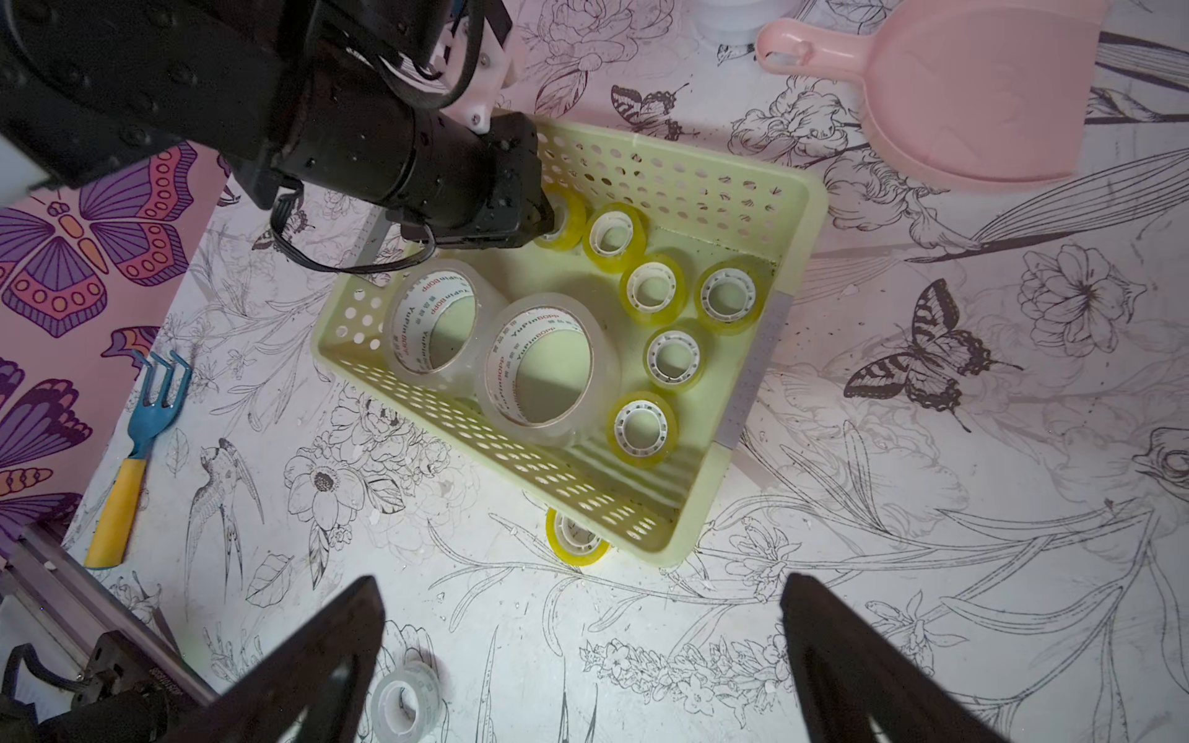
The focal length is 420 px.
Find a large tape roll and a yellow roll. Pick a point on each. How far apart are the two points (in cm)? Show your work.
Large tape roll: at (443, 282), depth ≈ 35.0 cm
Yellow roll: at (617, 233), depth ≈ 34.5 cm
Offset in the image plane ≈ 14.9 cm
Depth offset = 35.0 - 34.5 = 0.5 cm
Total distance = √(offset in the image plane² + depth offset²) = √(14.9² + 0.5²) = 14.9 cm
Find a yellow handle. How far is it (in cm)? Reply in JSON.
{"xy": [105, 555], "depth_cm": 41.9}
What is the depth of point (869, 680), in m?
0.07
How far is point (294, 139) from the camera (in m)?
0.15
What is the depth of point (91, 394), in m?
0.52
